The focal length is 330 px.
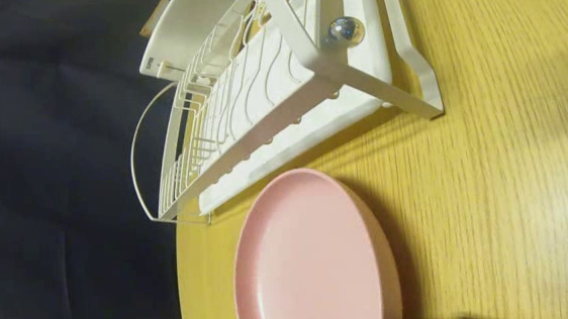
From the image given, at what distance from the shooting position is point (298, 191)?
0.25 m

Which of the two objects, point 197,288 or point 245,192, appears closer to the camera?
point 245,192

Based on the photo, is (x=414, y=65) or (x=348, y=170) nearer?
(x=414, y=65)

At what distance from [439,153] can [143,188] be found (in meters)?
1.06

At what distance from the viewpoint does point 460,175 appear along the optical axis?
157 mm

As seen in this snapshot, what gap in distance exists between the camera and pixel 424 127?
0.609ft

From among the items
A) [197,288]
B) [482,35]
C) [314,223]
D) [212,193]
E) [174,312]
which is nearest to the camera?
[482,35]

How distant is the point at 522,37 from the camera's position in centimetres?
13.8

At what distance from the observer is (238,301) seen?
0.29 metres

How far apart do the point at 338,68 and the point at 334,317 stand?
7.10 inches

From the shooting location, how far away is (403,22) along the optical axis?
0.19 m

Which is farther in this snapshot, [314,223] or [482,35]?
[314,223]

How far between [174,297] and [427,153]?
1.07m

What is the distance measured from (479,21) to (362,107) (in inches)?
3.92

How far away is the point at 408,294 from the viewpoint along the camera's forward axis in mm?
168

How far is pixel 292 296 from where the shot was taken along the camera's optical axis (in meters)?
0.25

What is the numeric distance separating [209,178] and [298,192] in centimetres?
7.5

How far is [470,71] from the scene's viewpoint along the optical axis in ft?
0.54

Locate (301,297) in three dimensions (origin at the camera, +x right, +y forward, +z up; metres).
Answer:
(0.008, 0.239, -0.122)

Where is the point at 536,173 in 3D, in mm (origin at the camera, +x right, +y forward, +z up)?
(114, 121, -4)

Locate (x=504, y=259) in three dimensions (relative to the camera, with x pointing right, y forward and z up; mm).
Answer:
(102, 124, -54)

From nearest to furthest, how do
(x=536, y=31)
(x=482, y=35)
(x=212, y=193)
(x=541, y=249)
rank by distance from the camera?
(x=541, y=249) → (x=536, y=31) → (x=482, y=35) → (x=212, y=193)

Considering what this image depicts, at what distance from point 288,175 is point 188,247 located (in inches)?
16.87
